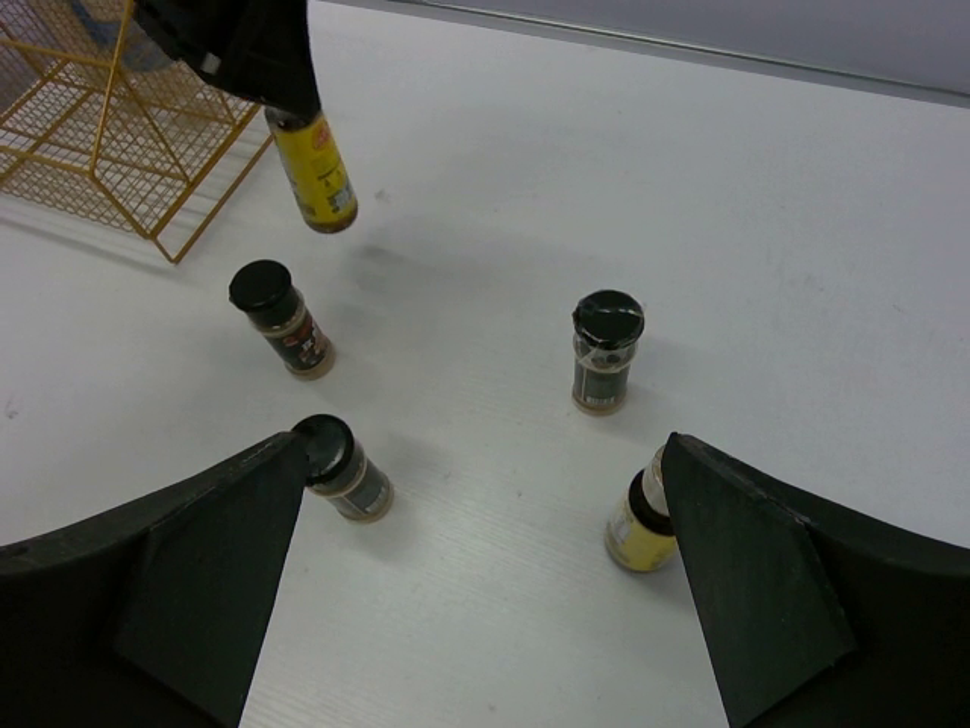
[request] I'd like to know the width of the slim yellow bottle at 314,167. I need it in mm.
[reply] around 37 mm
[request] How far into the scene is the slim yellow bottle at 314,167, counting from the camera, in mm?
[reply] around 397 mm
